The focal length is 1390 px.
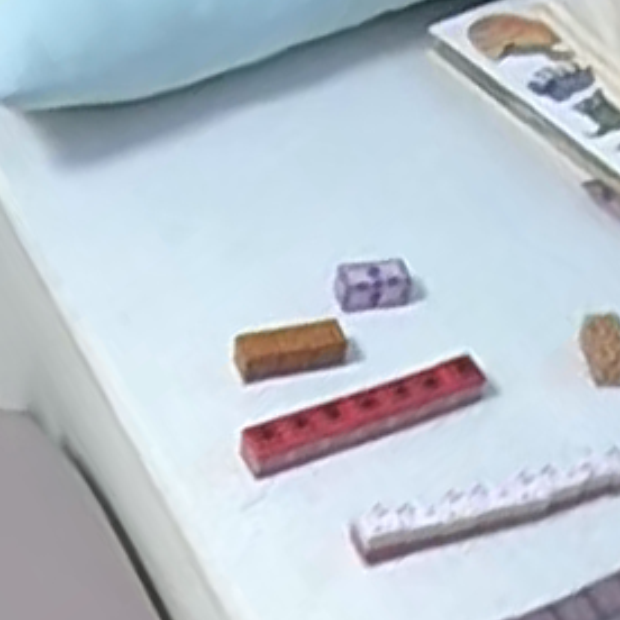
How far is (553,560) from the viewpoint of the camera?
0.729m

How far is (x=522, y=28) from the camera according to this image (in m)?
1.066

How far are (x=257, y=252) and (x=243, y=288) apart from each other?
41 mm

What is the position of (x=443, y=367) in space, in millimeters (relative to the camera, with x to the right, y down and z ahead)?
(76, 33, 796)

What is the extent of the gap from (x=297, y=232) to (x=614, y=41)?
0.314 metres

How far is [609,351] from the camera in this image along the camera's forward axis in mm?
830

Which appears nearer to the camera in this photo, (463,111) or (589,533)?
(589,533)

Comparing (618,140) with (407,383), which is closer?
(407,383)

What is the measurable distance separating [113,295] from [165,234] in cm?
7.7

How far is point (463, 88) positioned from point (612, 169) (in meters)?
0.133

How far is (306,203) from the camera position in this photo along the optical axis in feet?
3.000

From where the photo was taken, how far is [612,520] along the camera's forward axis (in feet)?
2.462

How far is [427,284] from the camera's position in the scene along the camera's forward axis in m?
0.871

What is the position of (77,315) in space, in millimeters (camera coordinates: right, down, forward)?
(-137, 3, 810)

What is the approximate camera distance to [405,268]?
0.866 meters

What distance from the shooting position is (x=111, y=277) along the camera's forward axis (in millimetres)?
842

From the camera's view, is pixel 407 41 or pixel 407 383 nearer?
pixel 407 383

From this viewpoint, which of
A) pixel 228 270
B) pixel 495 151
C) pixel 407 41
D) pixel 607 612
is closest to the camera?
pixel 607 612

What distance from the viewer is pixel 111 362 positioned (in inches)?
31.13

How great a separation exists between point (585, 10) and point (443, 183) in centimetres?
24.1

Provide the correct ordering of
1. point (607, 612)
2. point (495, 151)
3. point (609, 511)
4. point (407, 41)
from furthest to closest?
point (407, 41) → point (495, 151) → point (609, 511) → point (607, 612)

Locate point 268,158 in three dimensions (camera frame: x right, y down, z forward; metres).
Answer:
(-0.029, -0.104, 0.948)

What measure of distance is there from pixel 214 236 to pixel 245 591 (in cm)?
26.1
